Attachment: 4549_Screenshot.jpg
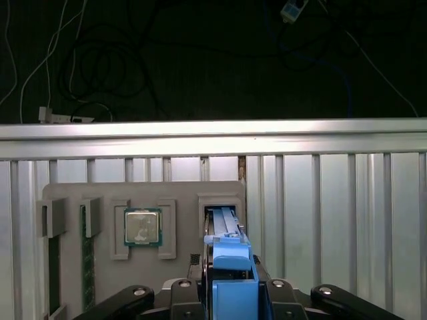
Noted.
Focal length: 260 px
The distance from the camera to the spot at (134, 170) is 11 inches.
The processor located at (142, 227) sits 10 inches from the camera.
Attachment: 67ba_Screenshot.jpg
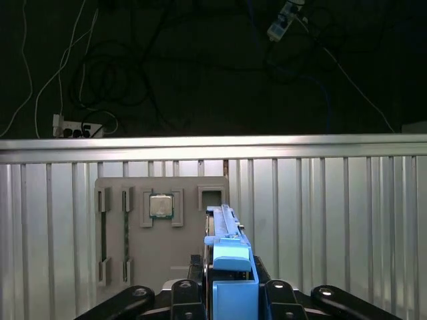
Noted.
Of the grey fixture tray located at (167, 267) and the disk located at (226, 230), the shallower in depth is the disk.
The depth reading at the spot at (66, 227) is 16 inches.
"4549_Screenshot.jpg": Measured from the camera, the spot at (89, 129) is 11 inches away.
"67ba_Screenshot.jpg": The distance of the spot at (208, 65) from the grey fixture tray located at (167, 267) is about 41 inches.
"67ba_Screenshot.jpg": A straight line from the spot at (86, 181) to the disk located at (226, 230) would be 13 inches long.
